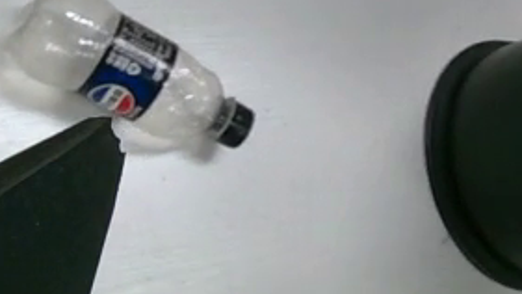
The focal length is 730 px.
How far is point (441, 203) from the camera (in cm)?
60.7
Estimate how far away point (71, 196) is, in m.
0.13
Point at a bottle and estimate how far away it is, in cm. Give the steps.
Location: (73, 41)
Opposite edges: (25, 15), (249, 127)
Apparent size = √((249 - 25)² + (127 - 15)²) = 250 px
Real size ≈ 15.2 cm
Distance from the camera = focal length × real size / apparent size = 730 × 15.2 / 250 = 44.4 cm
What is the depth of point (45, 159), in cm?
11.8
